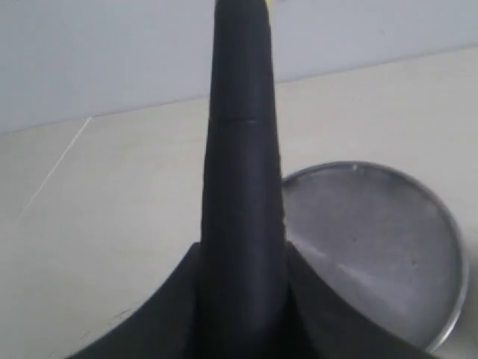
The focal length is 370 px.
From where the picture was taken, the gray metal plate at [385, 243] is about 0.308 m away.
